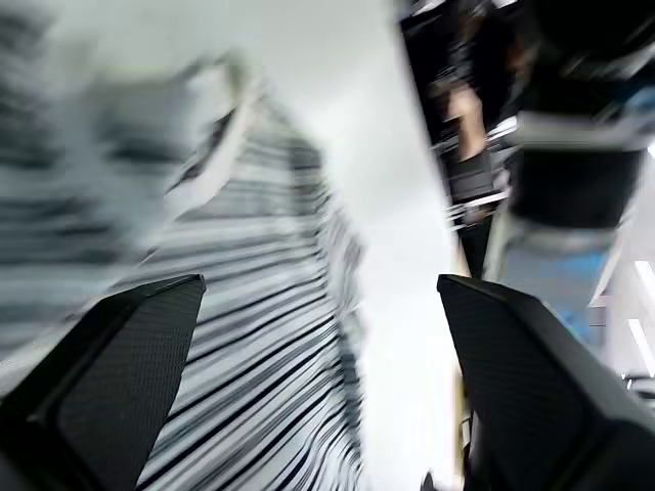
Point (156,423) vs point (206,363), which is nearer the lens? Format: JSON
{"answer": "point (156,423)"}
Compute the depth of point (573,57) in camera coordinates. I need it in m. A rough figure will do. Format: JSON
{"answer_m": 0.15}
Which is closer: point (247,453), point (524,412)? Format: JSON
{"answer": "point (524,412)"}
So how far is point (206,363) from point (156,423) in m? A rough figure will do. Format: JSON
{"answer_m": 0.09}
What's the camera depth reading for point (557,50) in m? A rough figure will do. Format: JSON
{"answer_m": 0.15}
